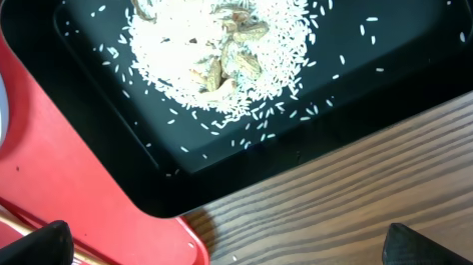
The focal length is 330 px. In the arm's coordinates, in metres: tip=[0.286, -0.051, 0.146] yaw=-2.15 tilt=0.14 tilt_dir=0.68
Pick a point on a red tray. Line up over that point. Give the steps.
Red tray: at (46, 179)
Where the gripper would land: (256, 88)
Gap right in the image ≈ -0.194 m
Gap up in the image ≈ -0.100 m
Image right, in the arm's axes = (cos(yaw), sin(yaw)) = (cos(-2.15), sin(-2.15)) = (-0.547, -0.837)
Image up, in the arm's axes = (-sin(yaw), cos(yaw)) = (0.837, -0.547)
Move = gap right * image right + gap up * image up = -0.194 * (-0.547, -0.837) + (-0.100) * (0.837, -0.547) = (0.022, 0.217) m
Goal = tip + move = (0.286, -0.051) + (0.022, 0.217) = (0.308, 0.166) m
Length of the move = sqrt(0.022^2 + 0.217^2) = 0.218 m
Lined up already (within 0.02 m)? 0.218 >= 0.02, so no
